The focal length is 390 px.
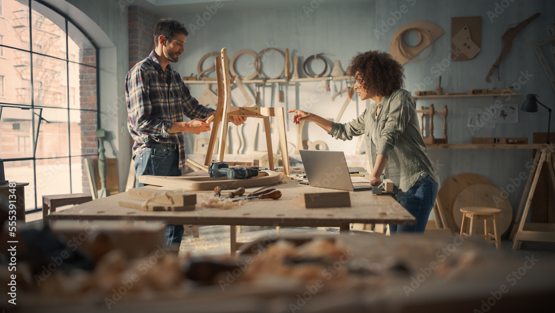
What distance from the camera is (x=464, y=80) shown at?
14.7 ft

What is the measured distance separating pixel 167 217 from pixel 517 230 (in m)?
4.00

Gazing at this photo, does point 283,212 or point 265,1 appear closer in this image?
point 283,212

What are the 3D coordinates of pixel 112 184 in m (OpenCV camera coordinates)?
(-2.15, 0.37, 5.02)

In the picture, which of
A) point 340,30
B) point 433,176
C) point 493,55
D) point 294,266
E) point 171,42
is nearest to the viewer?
point 294,266

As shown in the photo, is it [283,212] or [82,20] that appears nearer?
[283,212]

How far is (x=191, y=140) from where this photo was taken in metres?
5.62

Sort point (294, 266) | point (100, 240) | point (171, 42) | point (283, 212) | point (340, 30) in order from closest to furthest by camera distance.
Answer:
point (294, 266) → point (100, 240) → point (283, 212) → point (171, 42) → point (340, 30)

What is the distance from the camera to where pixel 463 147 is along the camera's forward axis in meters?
4.30

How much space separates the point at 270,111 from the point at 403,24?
2601 mm

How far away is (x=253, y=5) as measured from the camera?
5203 mm

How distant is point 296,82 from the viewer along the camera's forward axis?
5.34 m

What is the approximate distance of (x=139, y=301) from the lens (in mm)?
568

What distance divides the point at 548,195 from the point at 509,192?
1.26 feet

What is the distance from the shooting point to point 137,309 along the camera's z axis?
1.79 ft

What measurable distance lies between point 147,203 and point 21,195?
225 centimetres

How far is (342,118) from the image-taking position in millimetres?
5234

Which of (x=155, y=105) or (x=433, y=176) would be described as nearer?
(x=433, y=176)

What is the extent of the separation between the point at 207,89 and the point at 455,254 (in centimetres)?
499

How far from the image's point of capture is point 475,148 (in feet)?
14.3

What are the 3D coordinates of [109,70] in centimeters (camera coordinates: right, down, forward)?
(-221, -113, 507)

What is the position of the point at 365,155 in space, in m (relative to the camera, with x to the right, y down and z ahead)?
(1.13, -0.01, 4.94)

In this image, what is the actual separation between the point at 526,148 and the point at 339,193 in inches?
147
